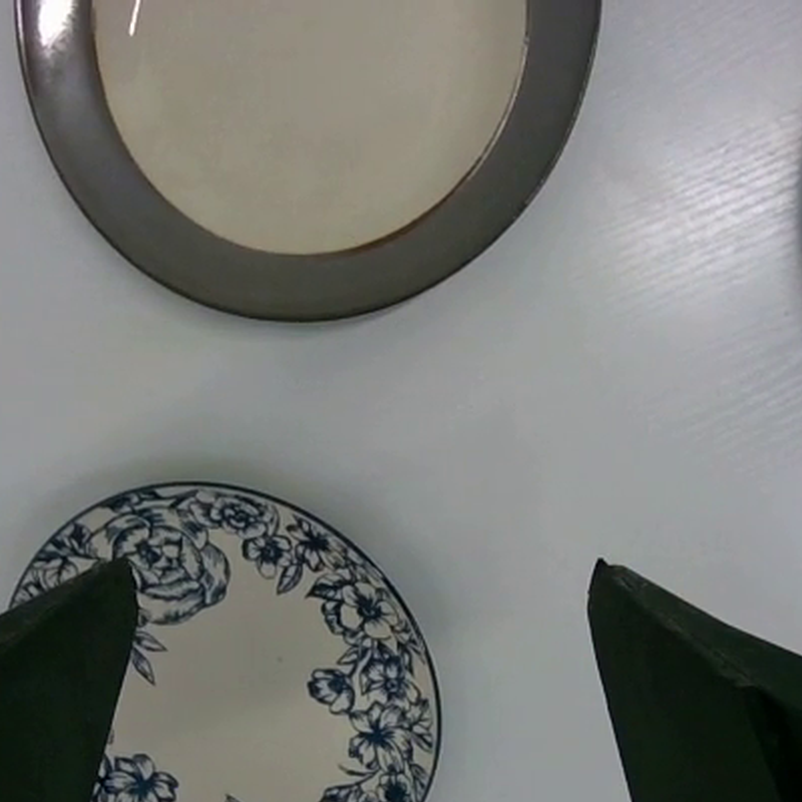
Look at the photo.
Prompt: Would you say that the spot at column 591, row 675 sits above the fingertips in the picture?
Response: no

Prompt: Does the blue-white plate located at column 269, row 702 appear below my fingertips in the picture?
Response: yes

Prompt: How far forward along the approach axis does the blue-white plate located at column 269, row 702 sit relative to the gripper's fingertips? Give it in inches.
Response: 3.2 inches

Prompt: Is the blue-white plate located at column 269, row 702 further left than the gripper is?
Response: yes

